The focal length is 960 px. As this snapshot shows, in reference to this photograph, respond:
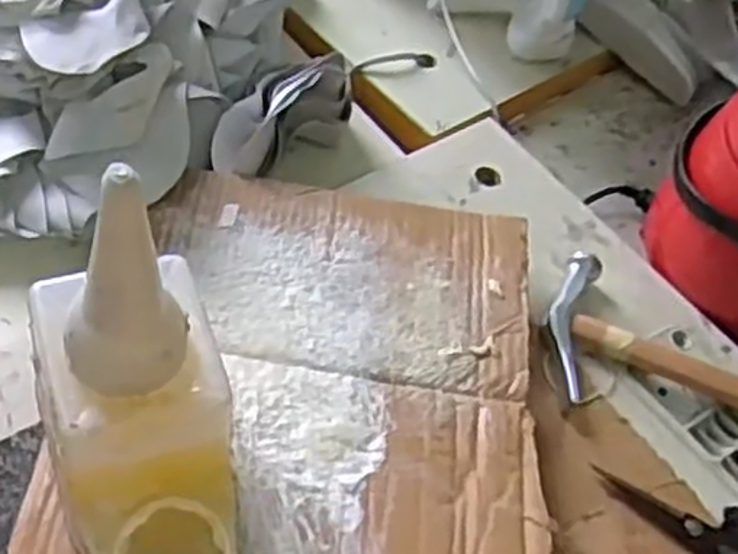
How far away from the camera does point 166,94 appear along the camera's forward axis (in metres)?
0.782

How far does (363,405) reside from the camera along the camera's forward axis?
0.701 metres

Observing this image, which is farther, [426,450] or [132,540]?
[426,450]

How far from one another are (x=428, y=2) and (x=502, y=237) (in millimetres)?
354

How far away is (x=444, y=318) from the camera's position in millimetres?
757

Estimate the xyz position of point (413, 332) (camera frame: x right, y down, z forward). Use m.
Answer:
(0.032, 0.042, 0.744)

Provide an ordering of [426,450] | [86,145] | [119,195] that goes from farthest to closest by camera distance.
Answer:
[86,145] → [426,450] → [119,195]

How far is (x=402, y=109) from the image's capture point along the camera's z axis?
0.955 m

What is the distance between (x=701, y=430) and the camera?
796 mm

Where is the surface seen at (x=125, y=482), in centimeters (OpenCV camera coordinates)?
(-14.7, 12.4, 57.0)

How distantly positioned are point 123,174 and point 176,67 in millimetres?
387

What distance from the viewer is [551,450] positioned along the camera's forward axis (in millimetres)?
748

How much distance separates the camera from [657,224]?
0.912 m

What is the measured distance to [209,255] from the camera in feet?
2.479

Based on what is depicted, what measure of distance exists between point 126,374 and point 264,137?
1.187 feet

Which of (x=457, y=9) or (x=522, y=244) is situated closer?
(x=522, y=244)

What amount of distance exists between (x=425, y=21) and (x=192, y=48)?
30.3cm

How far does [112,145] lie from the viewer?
0.775 m

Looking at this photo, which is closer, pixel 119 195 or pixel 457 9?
pixel 119 195

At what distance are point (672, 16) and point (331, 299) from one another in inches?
21.59

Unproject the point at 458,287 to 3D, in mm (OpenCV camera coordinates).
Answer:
(68, 8, 778)

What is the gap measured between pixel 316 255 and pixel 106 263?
1.019 ft

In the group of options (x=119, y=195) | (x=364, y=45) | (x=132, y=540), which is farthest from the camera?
(x=364, y=45)
